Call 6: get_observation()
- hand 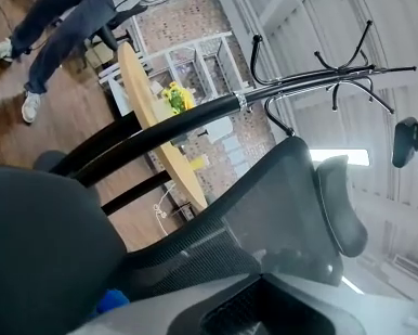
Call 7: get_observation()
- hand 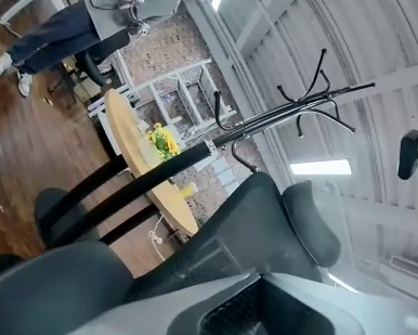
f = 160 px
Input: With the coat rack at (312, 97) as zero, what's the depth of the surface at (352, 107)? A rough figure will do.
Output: Approximately 845 mm.
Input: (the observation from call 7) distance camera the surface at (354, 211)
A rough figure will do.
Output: Approximately 1647 mm.
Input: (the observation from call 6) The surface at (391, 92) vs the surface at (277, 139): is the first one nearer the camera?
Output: Yes.
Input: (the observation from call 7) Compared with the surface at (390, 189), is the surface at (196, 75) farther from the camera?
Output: Yes.
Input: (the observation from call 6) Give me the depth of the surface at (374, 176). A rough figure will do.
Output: Approximately 1367 mm.
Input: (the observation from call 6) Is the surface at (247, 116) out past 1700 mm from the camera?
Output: Yes.
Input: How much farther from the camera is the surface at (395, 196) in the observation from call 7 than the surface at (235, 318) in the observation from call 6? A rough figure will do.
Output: 1002 mm.
